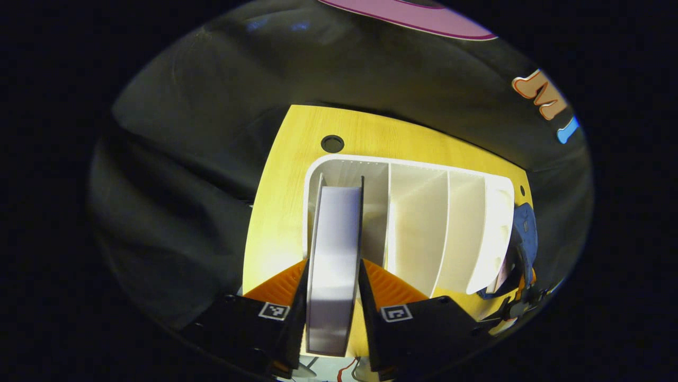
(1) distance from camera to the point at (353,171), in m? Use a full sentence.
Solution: In camera coordinates, the point at (353,171) has a depth of 0.189 meters.
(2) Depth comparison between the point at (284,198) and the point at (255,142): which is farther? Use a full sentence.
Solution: Comparing the point at (284,198) with the point at (255,142), the object at greater depth is the point at (255,142).
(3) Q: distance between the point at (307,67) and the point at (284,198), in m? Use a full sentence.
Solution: Measured point to point, the point at (307,67) and the point at (284,198) are 0.298 meters apart.
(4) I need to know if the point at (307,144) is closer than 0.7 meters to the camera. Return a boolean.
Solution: True
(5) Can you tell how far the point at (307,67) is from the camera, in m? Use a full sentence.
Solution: The range from the camera to the point at (307,67) is 0.231 meters.
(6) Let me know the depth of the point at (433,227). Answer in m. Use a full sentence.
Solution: Looking through the camera, the point at (433,227) is about 0.212 meters away.
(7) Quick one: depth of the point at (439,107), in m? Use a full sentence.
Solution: The distance from the camera to the point at (439,107) is 0.300 meters.
